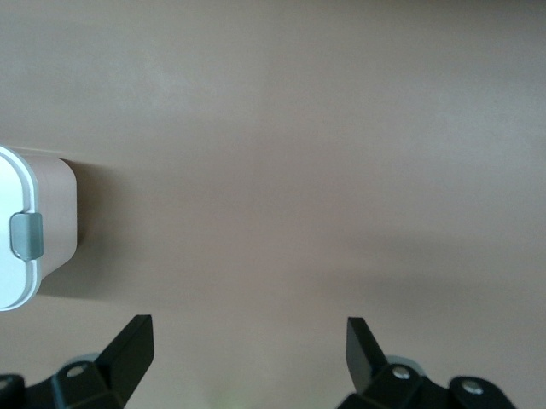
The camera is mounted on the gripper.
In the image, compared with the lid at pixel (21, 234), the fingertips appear lower.
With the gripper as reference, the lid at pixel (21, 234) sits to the left.
